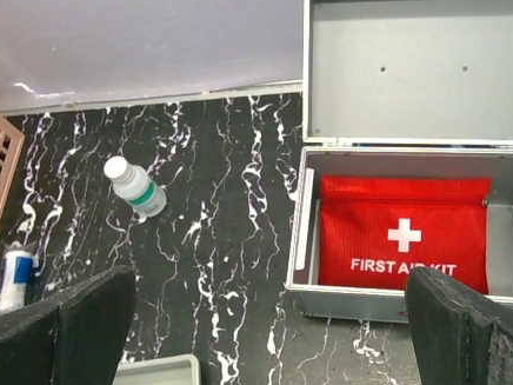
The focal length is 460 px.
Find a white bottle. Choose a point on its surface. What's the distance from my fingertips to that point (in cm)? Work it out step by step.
Where the fingertips would meet: at (269, 274), depth ≈ 14.9 cm
White bottle: at (133, 185), depth ≈ 56.6 cm
Forward = object depth - fingertip depth = 56.6 - 14.9 = 41.7 cm
Right of the fingertips ≈ -19.0 cm
Down from the fingertips ≈ -6.2 cm
Distance = √(forward² + right² + down²) = √(41.7² + (-19.0)² + (-6.2)²) = 46.2 cm
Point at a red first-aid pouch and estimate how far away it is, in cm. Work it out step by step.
Position in the image: (384, 226)
Edge pixels: (320, 233), (485, 236)
Apparent span = √((485 - 320)² + (236 - 233)²) = 165 px
Physical span ≈ 18.0 cm
Depth = focal length × physical span / apparent span = 460 × 18.0 / 165 = 50.2 cm
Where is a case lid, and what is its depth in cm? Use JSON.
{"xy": [441, 61], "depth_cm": 49.1}
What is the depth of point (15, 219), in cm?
65.6
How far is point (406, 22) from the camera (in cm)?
48.6
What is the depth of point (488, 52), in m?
0.482
